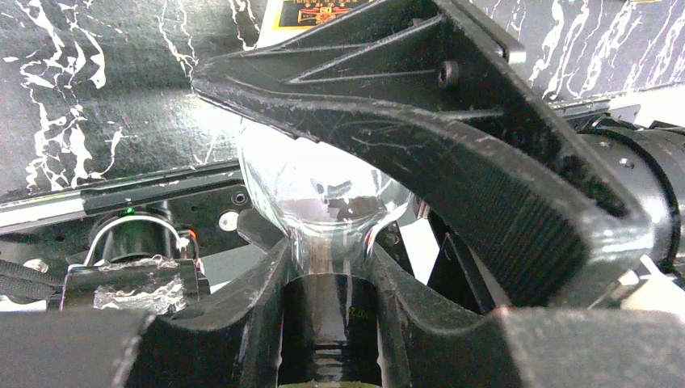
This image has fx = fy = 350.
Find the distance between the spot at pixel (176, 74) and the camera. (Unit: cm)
Its depth is about 25.3 centimeters.
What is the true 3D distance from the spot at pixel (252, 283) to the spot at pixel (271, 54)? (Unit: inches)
~3.4 inches
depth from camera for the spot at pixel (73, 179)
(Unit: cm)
Depth: 25.8 centimeters.
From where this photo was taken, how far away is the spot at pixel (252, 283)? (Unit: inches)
3.6 inches from the camera.
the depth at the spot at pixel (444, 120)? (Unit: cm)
The spot at pixel (444, 120) sits about 9.5 centimeters away.
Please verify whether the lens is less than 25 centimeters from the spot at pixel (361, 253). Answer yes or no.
Yes
